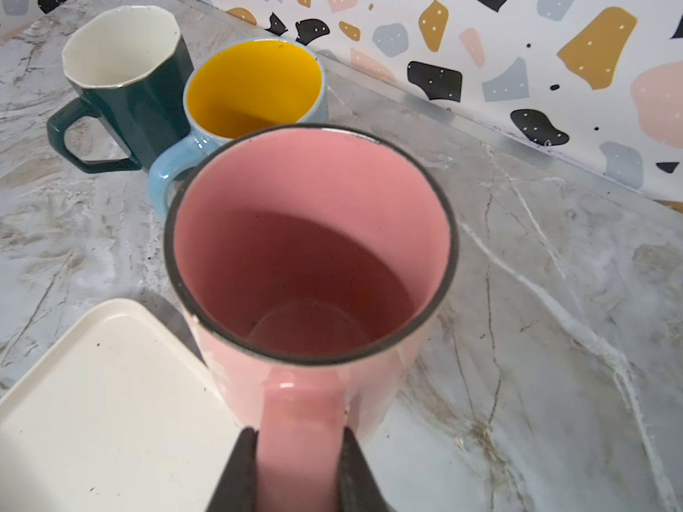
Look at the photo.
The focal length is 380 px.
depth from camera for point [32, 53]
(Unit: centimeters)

40.5 cm

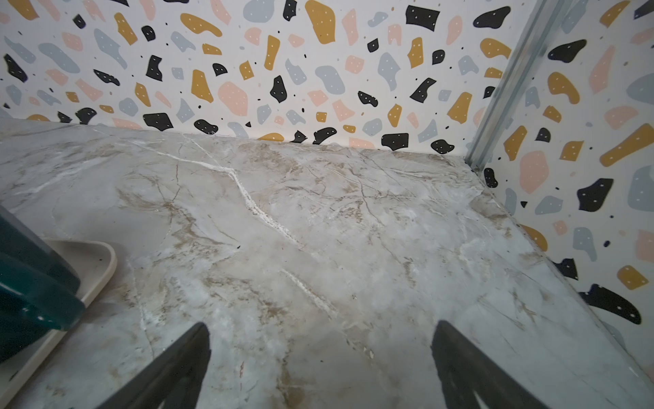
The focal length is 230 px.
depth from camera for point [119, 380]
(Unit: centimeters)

15.9 cm

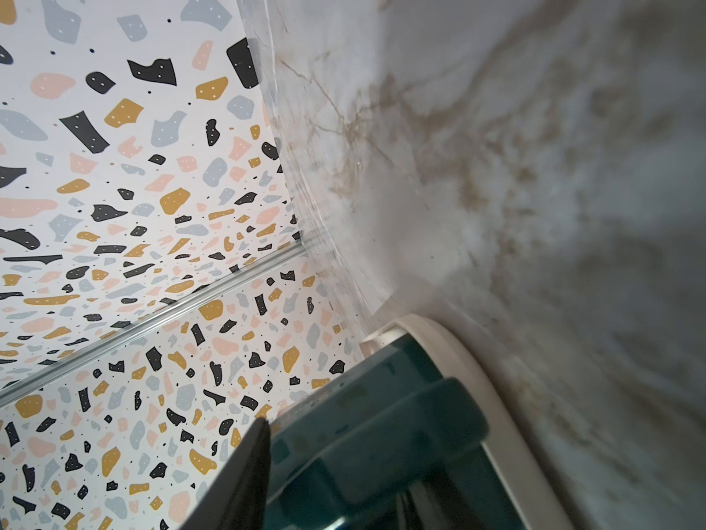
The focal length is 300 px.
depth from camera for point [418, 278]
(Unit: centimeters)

12.8 cm

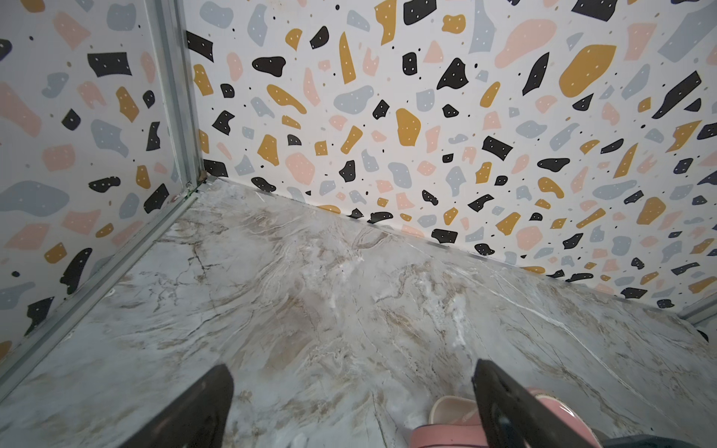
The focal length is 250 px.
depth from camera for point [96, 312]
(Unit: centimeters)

27.5 cm

